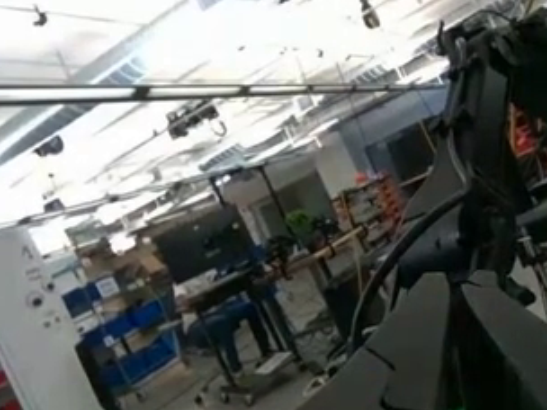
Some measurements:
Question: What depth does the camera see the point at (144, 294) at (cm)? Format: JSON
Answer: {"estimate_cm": 566}

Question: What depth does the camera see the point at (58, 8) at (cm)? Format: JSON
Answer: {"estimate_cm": 381}

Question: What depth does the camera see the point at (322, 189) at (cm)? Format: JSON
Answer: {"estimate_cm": 545}

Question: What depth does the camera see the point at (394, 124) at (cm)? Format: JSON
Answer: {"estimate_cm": 533}

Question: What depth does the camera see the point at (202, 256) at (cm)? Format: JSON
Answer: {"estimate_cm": 441}

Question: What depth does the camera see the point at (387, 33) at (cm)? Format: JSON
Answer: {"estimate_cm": 516}

